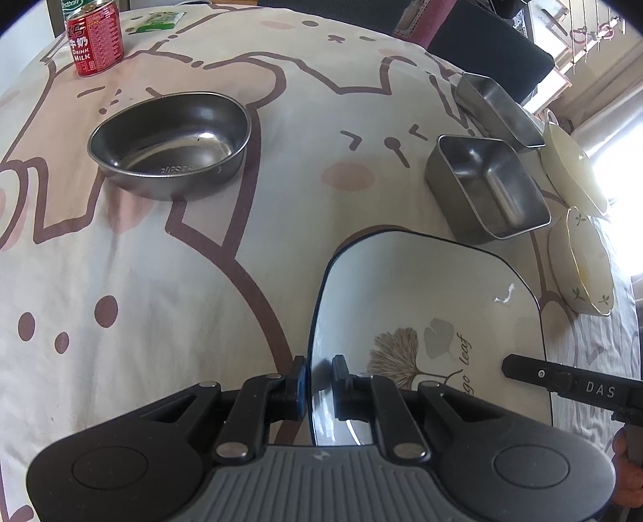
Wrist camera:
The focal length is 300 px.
Pixel (x=385, y=433): less than 4 centimetres from camera?
A: No
B: Yes
-> A
Pixel (x=476, y=70): less than 130 centimetres from camera?
A: No
B: Yes
-> B
Pixel (x=103, y=406): less than 25 centimetres from camera?
A: Yes
B: No
-> A
